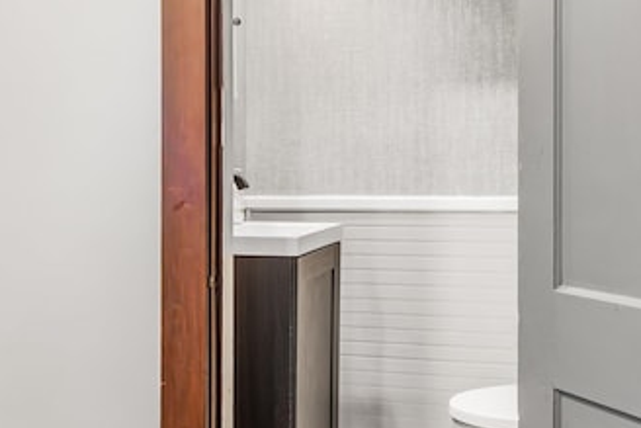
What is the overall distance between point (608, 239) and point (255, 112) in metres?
1.95

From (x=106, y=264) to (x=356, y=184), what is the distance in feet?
4.12

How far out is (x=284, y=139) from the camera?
3044mm

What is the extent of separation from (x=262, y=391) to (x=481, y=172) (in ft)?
3.54

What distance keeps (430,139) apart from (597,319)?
65.6 inches

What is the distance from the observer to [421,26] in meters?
2.88

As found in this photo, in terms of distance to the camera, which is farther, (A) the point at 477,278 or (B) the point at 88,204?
(A) the point at 477,278

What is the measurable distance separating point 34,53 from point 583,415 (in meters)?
1.38

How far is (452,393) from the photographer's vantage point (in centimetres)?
291

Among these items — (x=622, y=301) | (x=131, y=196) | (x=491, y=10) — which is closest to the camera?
(x=622, y=301)

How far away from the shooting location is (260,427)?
2.33 metres

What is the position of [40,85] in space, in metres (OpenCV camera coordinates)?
(-0.63, -0.29, 1.92)

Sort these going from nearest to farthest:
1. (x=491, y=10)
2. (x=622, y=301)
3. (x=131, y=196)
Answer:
(x=622, y=301)
(x=131, y=196)
(x=491, y=10)

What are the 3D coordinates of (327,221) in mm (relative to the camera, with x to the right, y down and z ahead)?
(25, 26, 3006)

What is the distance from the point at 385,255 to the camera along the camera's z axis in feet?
9.71

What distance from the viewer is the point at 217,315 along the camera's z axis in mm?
1845

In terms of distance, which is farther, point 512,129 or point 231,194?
point 512,129

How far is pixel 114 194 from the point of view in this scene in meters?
1.89

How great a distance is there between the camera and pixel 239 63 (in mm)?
3061

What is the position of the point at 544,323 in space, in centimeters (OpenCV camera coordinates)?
(37, 18, 139)

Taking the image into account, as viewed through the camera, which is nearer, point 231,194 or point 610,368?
point 610,368

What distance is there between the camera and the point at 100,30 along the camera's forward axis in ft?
6.14
